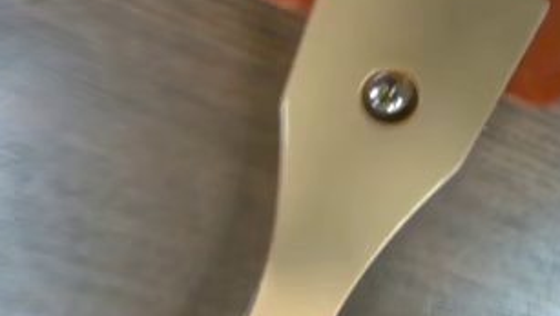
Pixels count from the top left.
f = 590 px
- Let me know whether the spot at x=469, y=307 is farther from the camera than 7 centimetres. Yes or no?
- Yes
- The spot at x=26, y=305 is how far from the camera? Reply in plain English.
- Maybe 15.5 centimetres.
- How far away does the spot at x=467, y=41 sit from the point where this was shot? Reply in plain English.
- 9.4 centimetres, roughly.
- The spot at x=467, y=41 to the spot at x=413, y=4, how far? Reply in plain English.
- I get 1.1 centimetres.
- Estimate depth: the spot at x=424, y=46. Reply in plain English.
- Maybe 9.6 centimetres.
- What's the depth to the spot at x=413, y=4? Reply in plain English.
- Close to 9.3 centimetres.
